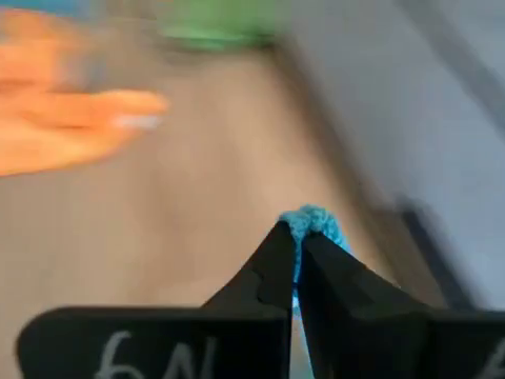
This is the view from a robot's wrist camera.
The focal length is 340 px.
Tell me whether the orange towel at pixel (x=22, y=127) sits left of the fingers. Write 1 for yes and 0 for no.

1

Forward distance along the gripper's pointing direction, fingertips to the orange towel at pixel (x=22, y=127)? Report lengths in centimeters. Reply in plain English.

The forward distance from the fingertips along the approach axis to the orange towel at pixel (x=22, y=127) is 32.3 centimeters.

